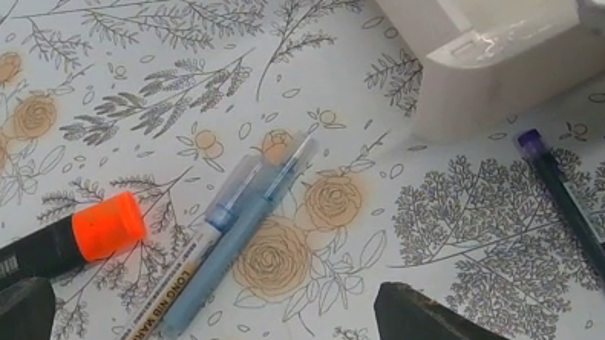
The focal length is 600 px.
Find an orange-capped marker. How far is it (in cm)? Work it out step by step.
Position in the image: (103, 230)
Edges: (40, 230), (59, 275)
Size in pixels = √((59 − 40)² + (275 − 230)²) = 49 px
Actual size ≈ 2.5 cm
Depth = focal length × actual size / size in pixels = 600 × 2.5 / 49 = 30.6 cm
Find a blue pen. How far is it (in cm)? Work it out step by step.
Position in the image: (264, 201)
Edges: (162, 334), (309, 136)
Size in pixels = √((309 − 162)² + (334 − 136)²) = 247 px
Actual size ≈ 11.9 cm
Depth = focal length × actual size / size in pixels = 600 × 11.9 / 247 = 28.9 cm
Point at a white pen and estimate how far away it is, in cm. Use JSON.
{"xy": [222, 215], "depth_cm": 29.3}
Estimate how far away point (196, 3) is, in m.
0.34
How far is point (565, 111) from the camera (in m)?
0.28
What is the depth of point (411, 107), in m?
0.29
